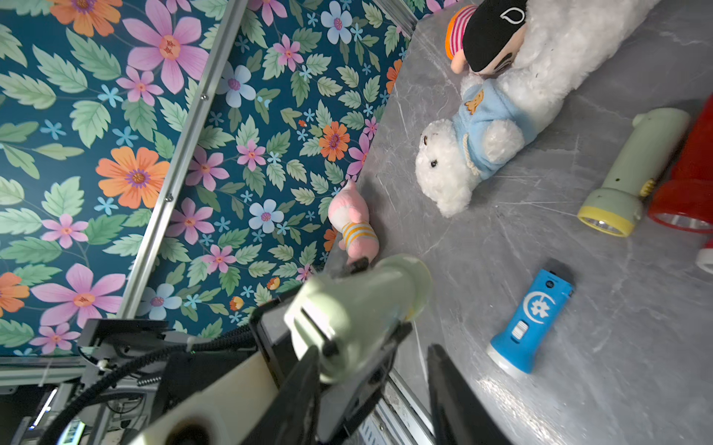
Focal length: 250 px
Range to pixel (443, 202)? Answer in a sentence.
From the look of it, pixel (443, 202) is 37.7 cm from the camera.
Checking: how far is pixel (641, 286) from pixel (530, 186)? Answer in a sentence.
The estimated distance from pixel (530, 186) to pixel (641, 286) is 15.3 cm.
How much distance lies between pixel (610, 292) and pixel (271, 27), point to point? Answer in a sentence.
The actual distance between pixel (610, 292) and pixel (271, 27) is close to 71.2 cm.
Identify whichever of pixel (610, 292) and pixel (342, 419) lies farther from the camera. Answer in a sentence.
In terms of distance to the camera, between pixel (610, 292) and pixel (342, 419) the larger belongs to pixel (610, 292).
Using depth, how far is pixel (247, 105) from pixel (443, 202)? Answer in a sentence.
Taking depth into account, pixel (247, 105) and pixel (443, 202) are 47.4 cm apart.
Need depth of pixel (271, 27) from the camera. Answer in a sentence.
Pixel (271, 27) sits 54.3 cm from the camera.
